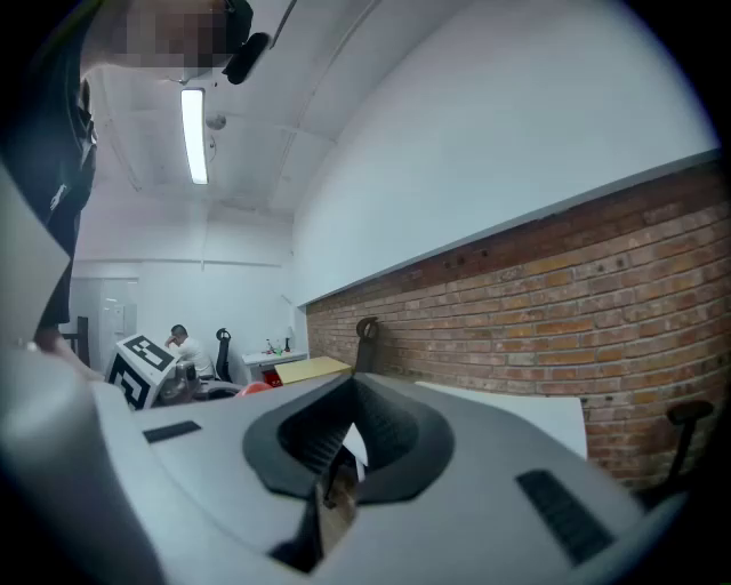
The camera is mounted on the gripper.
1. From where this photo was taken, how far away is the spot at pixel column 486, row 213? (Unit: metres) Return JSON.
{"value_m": 0.533}
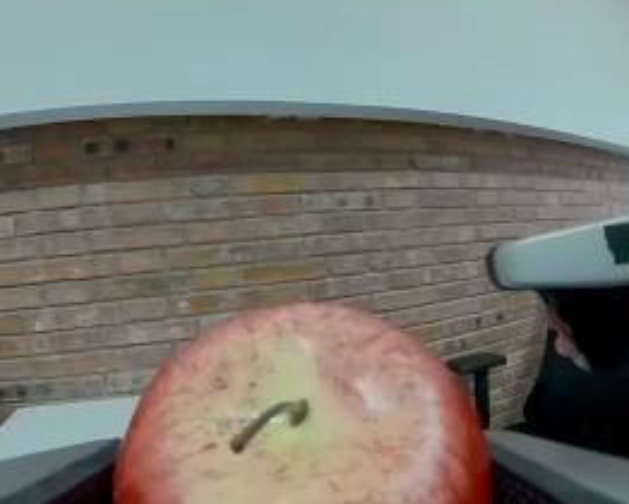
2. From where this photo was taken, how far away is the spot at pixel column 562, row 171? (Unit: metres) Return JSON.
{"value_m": 1.371}
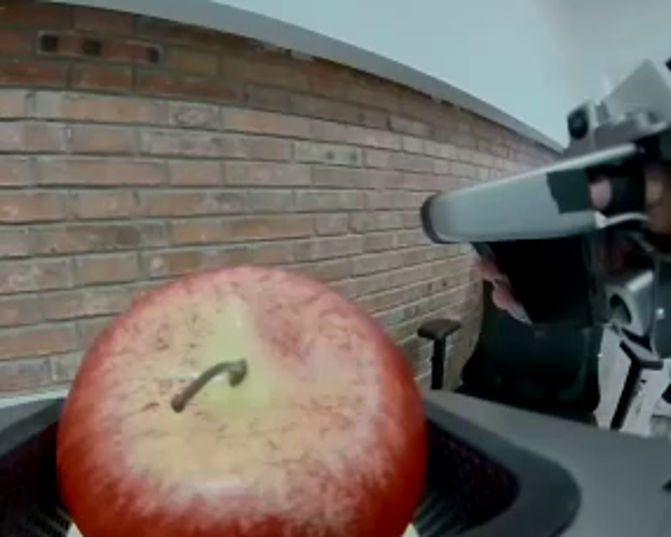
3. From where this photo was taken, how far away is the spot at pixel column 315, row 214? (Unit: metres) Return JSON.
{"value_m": 0.845}
